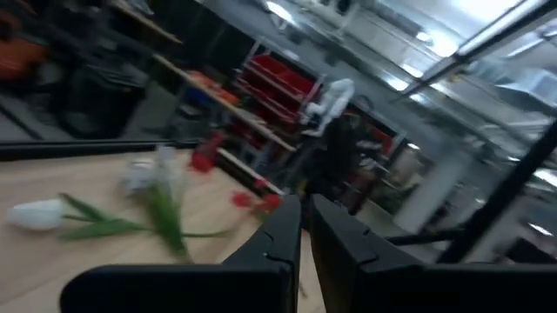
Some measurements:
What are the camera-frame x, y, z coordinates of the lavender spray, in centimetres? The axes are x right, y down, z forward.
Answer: (-20.3, 2.4, 44.9)
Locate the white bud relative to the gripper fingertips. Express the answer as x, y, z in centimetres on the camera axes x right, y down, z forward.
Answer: (-25.5, 3.5, 16.9)
